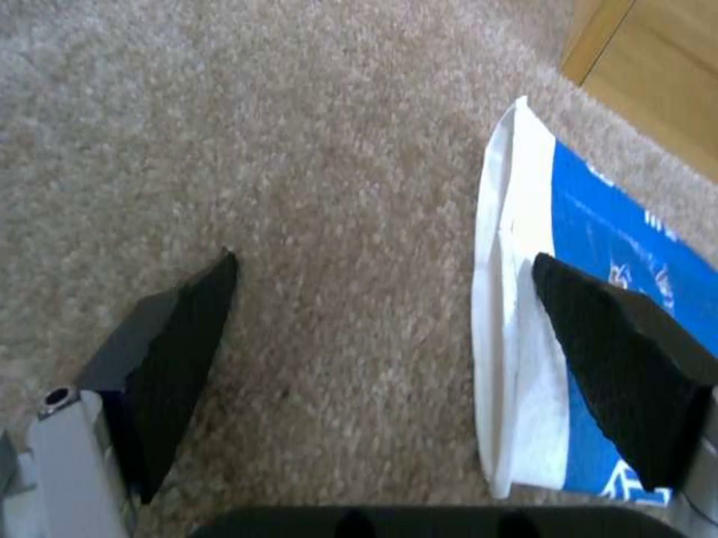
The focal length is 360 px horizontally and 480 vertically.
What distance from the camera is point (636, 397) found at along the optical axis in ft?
0.28

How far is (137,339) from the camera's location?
0.256 ft

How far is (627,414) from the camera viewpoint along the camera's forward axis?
87mm
